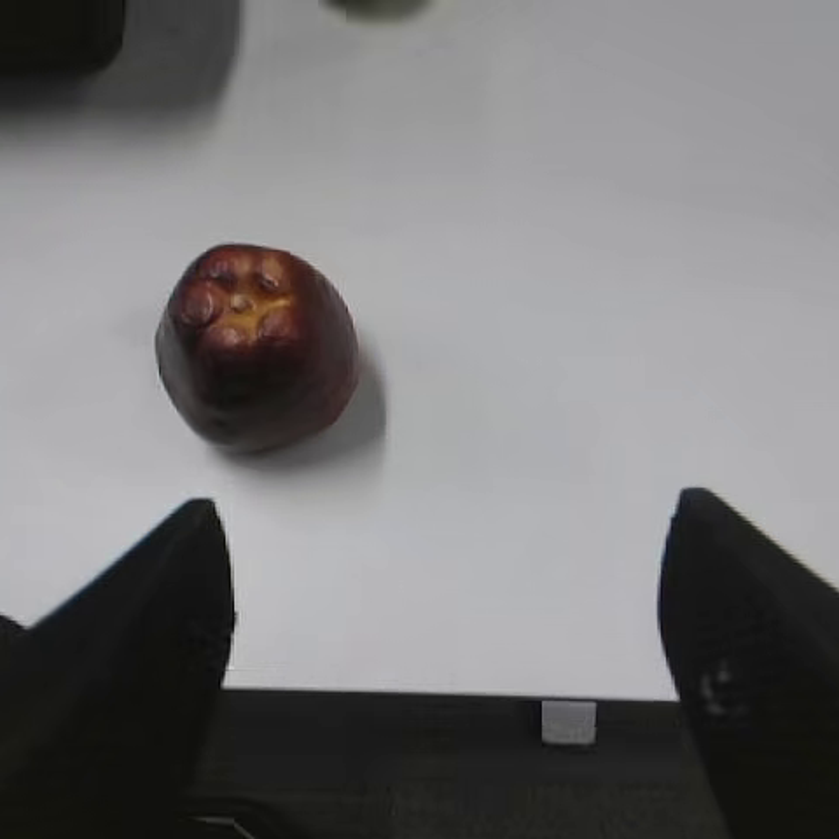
How deep is the dark red apple-like fruit at x=257, y=353 relative to the fingertips, in the gripper's pointing direction in meters? Leave out the unit. Answer: 0.144
Tell me whether the dark red apple-like fruit at x=257, y=353 is left or right of the end effector. Answer: left
